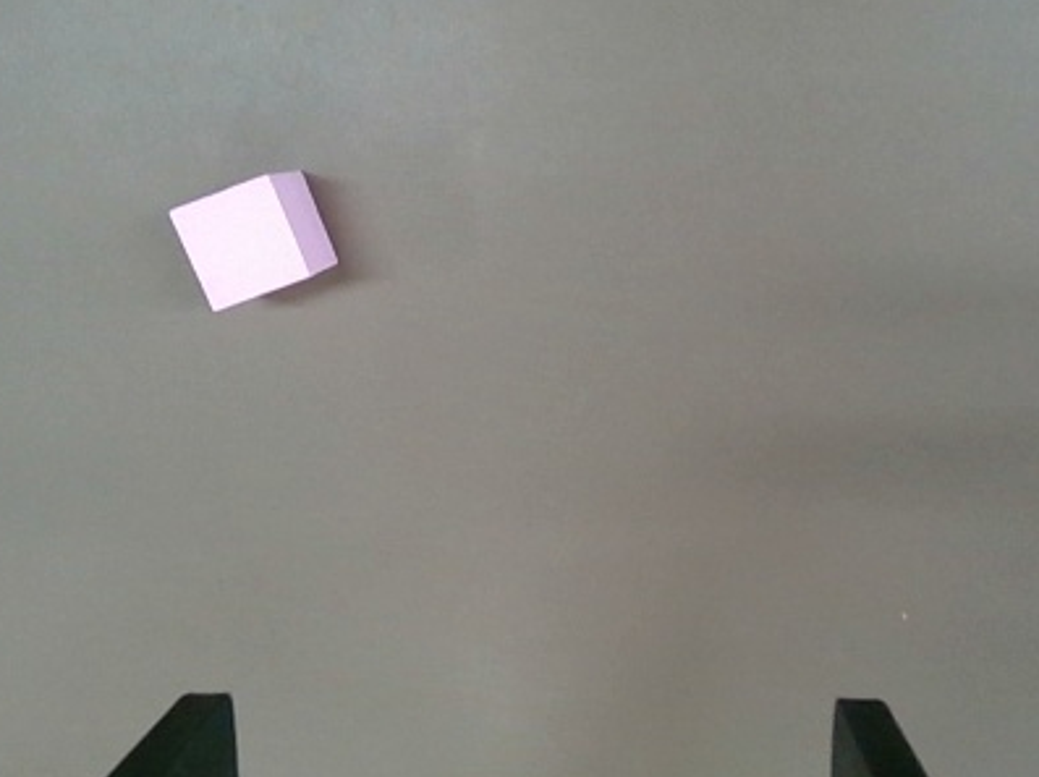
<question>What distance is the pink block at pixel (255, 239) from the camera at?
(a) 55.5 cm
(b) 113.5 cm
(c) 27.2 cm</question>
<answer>a</answer>
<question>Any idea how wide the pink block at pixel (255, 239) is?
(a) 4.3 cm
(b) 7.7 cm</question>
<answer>b</answer>
